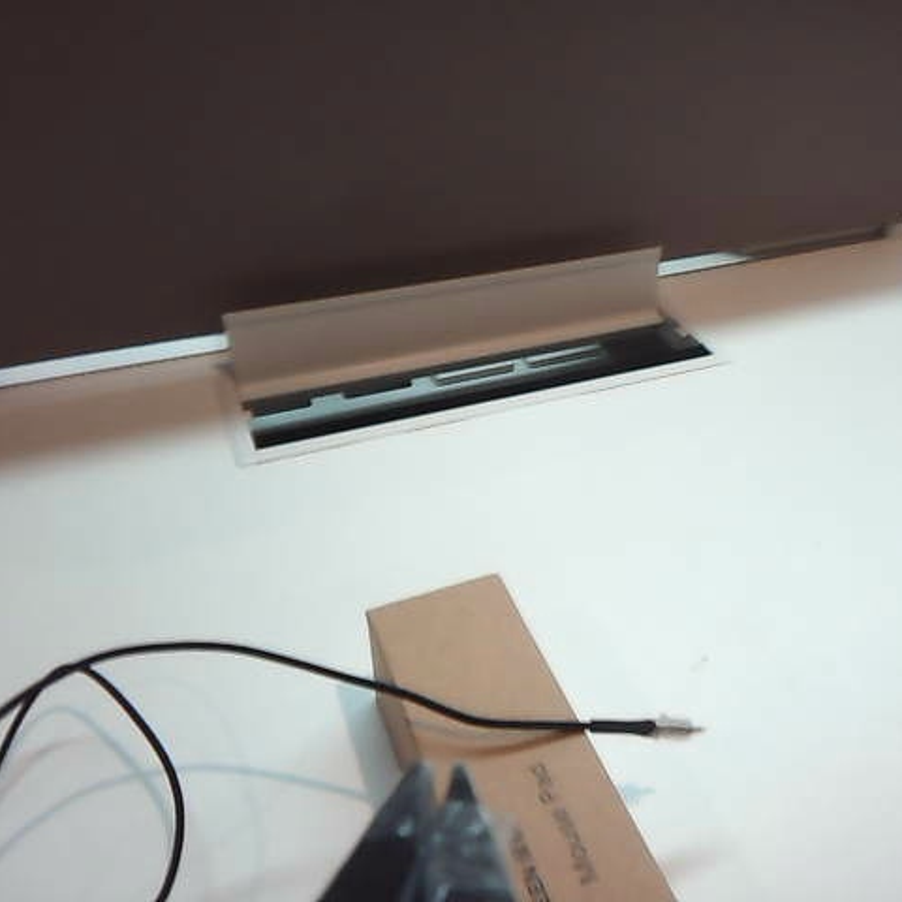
How distant is the brown cardboard box located at column 457, row 643 from the gripper fingertips, in mm?
Answer: 286 millimeters
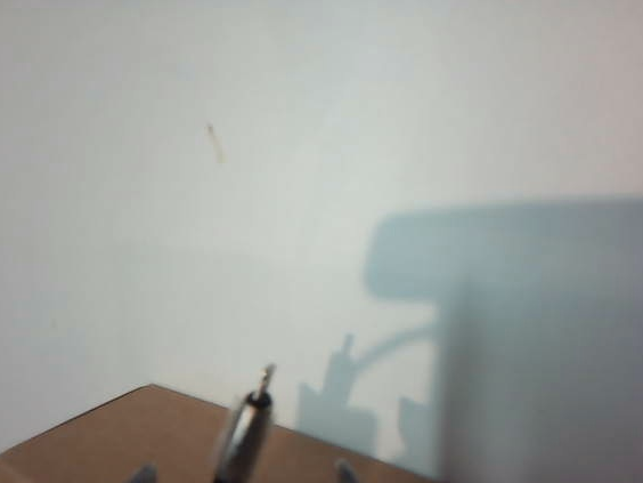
How distant is the brown cardboard box located at column 54, row 479 from the gripper fingertips, in mm?
Answer: 90 millimeters
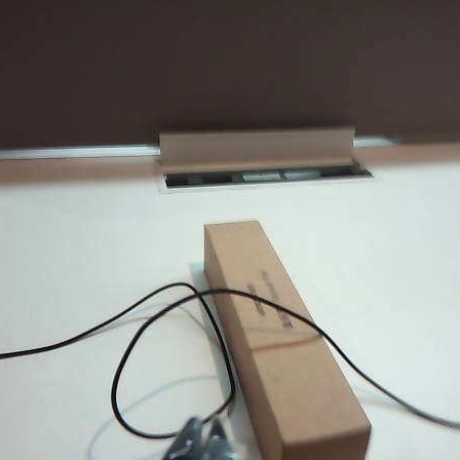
How distant is the cardboard box located at column 311, row 426 from the gripper fingertips, in mm?
Answer: 245 millimeters
